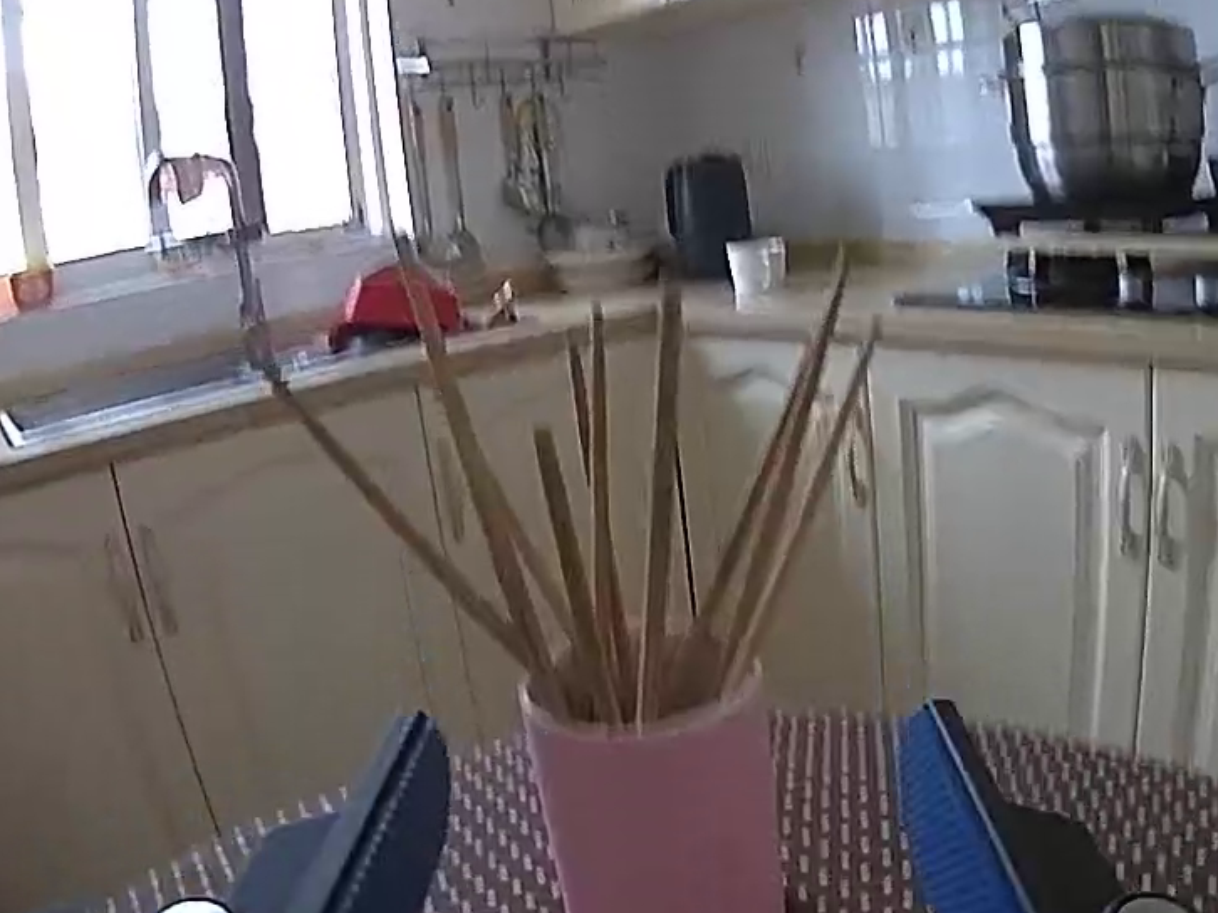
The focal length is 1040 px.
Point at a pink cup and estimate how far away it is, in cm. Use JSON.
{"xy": [663, 818], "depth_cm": 30.6}
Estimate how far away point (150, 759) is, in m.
1.17
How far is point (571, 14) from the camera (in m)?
2.03
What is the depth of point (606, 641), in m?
0.35
